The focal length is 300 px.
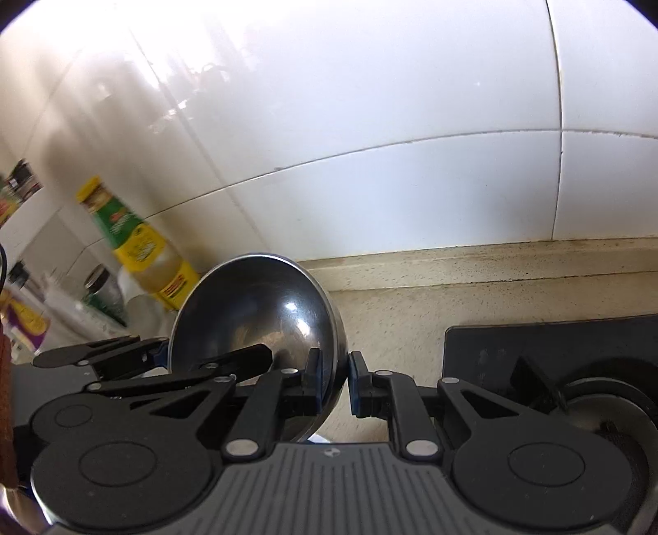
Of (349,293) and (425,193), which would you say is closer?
(425,193)

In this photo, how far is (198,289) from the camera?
0.167m

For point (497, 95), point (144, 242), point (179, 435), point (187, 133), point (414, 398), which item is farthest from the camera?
point (144, 242)

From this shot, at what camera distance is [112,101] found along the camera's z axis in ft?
0.748

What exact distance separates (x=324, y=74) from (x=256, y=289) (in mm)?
167

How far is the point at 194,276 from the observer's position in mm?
393

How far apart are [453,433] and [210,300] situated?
0.148 m

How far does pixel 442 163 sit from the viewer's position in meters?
0.231

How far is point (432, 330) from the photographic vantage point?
0.298 metres

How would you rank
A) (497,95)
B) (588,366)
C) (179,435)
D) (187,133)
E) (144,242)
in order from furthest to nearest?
(144,242) → (187,133) → (588,366) → (497,95) → (179,435)

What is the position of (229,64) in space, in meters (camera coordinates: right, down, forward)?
(-0.084, -0.181, 0.195)

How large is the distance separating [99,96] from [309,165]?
10.51 inches

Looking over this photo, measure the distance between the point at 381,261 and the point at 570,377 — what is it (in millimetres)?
229

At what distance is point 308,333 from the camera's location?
0.163 m

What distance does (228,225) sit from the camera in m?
0.354

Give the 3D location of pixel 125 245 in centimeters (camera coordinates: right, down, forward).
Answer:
(-24.6, -4.7, 30.6)

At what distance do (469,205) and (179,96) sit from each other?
0.956 ft

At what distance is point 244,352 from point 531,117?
26.0cm

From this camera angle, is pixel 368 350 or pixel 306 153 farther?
pixel 368 350

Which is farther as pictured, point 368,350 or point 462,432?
point 368,350

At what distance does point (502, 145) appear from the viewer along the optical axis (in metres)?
0.201

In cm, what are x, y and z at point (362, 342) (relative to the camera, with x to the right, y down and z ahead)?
(3.3, 6.1, 32.1)

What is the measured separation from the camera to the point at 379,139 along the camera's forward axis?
0.755ft
